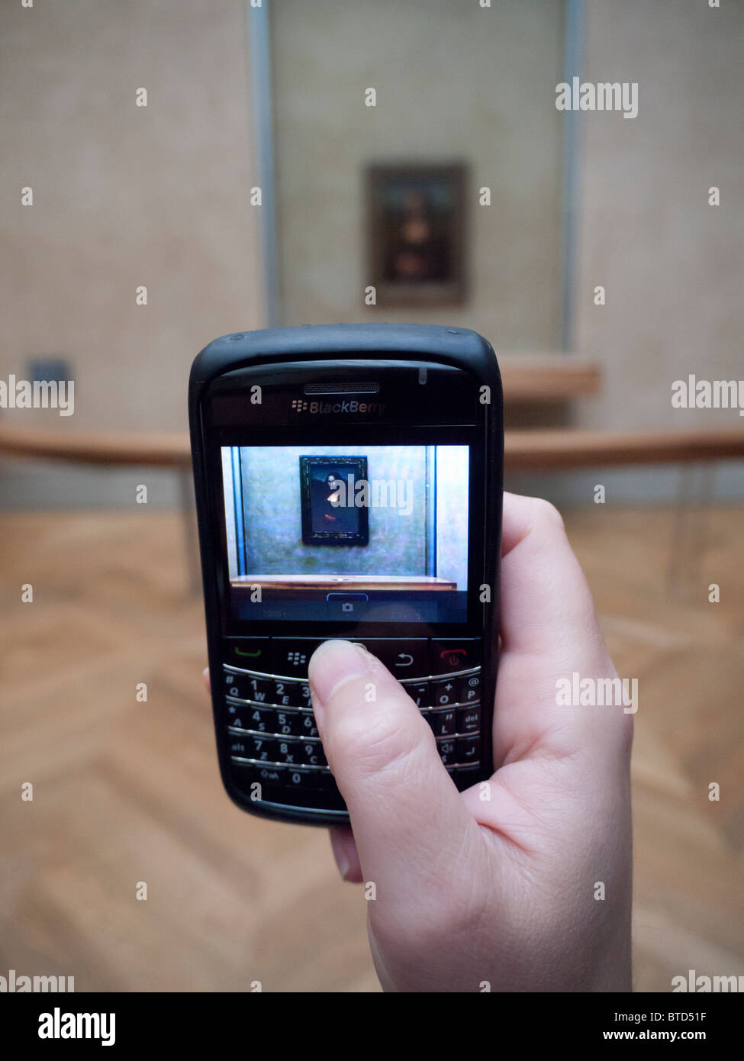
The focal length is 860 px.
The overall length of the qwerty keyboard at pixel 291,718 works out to 0.059 meters.
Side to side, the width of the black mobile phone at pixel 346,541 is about 0.066 meters.
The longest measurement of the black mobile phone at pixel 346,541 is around 0.109 meters.
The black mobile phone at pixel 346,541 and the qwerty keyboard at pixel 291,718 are 0.044 meters apart.
